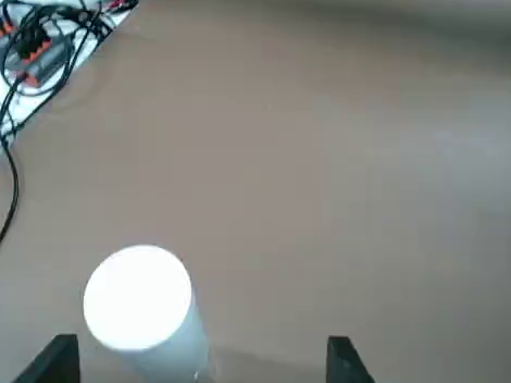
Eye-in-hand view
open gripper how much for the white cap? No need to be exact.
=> approximately 6 cm
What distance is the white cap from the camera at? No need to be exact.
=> approximately 23 cm
